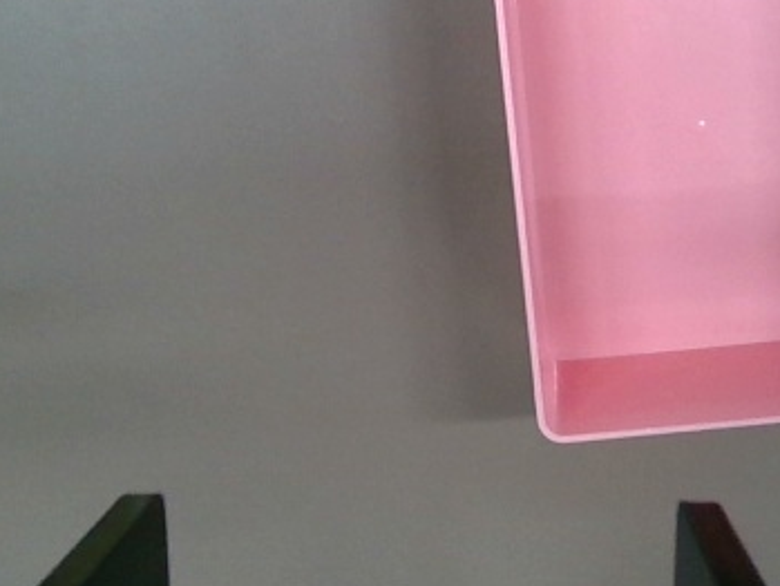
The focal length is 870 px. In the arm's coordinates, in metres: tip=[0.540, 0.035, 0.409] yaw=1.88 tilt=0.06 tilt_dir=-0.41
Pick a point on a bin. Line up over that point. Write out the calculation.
Bin: at (738, 124)
Going straight down, the gripper lands at: (487, 194)
Offset right in the picture ~ 0.161 m
Offset up in the picture ~ 0.044 m
Picture right, in the arm's axes = (cos(yaw), sin(yaw)) = (cos(1.88), sin(1.88)) = (-0.304, 0.953)
Picture up, in the arm's axes = (-sin(yaw), cos(yaw)) = (-0.953, -0.304)
Move = offset right * picture right + offset up * picture up = 0.161 * (-0.304, 0.953) + 0.044 * (-0.953, -0.304) = (-0.091, 0.140) m
Target = tip + move = (0.540, 0.035) + (-0.091, 0.140) = (0.449, 0.175) m
Distance to move = sqrt((-0.091)**2 + 0.140**2) = 0.167 m
Lined up to begin with (within 0.02 m)? 0.167 >= 0.02, so no
